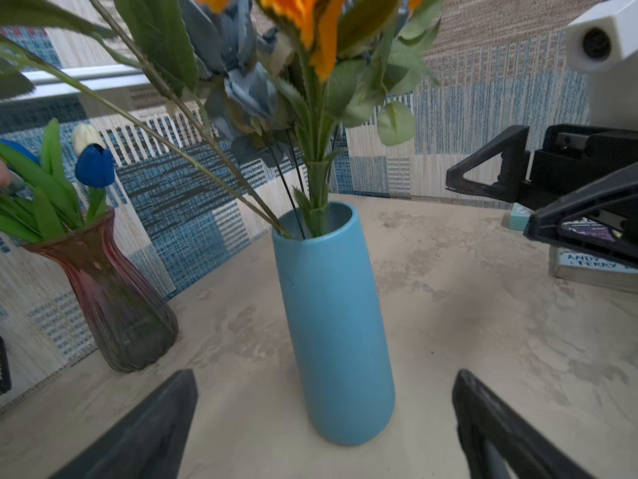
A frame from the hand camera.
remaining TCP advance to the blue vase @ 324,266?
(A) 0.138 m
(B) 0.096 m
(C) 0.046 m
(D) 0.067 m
B

